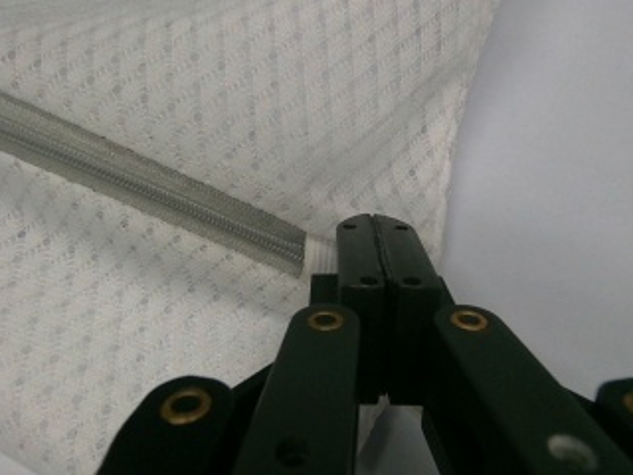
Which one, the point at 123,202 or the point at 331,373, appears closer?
the point at 331,373

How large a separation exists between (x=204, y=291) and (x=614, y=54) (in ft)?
0.502

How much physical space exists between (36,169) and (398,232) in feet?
0.367

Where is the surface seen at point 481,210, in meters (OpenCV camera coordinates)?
(0.046, -0.007, 0.118)

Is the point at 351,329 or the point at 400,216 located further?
the point at 400,216

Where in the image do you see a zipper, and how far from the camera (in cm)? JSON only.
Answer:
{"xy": [115, 163], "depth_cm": 12.9}

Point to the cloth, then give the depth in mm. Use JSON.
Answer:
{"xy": [374, 145], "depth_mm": 126}

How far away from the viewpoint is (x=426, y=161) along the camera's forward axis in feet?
0.399

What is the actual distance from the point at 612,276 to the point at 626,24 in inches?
3.91

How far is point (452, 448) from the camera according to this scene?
0.212ft

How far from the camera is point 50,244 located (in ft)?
0.405

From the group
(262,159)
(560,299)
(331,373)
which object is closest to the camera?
(331,373)

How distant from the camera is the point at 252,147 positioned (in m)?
0.127

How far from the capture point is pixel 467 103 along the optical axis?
13.4cm

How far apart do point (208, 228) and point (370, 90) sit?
0.063 m

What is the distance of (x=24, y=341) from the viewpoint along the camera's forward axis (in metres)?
0.111

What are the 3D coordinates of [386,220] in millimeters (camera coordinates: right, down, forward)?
(15, -4, 92)

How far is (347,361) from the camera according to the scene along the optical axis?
2.29 inches

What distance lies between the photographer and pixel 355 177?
0.401 feet
